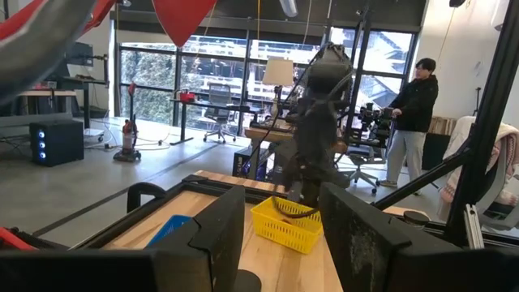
Relative to the gripper, the yellow tray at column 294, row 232 is on the right.
The fingertips would come level with the yellow tray after a forward move of 34 centimetres.
